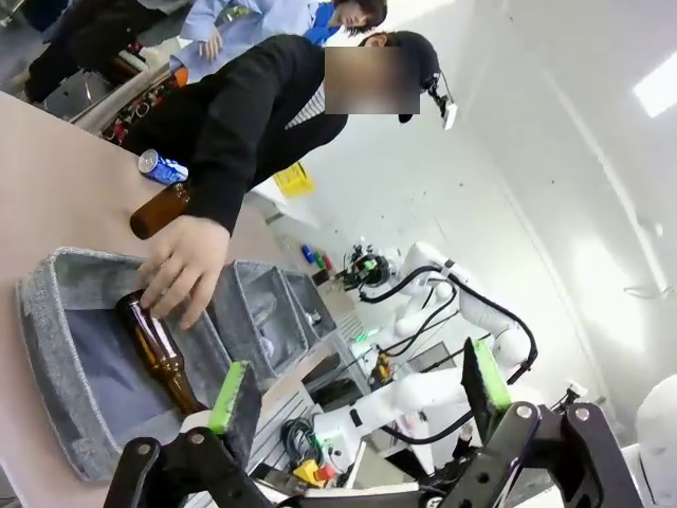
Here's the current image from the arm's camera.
farther object (the spot at pixel (193, 283) | the spot at pixel (493, 351)):
the spot at pixel (493, 351)
the blue can at (162, 168) camera depth:
73.2 cm
range the spot at pixel (624, 258) to the blue can at (162, 168):
300.8 cm
far object the spot at pixel (85, 125) vs the spot at pixel (177, 55):
the spot at pixel (85, 125)
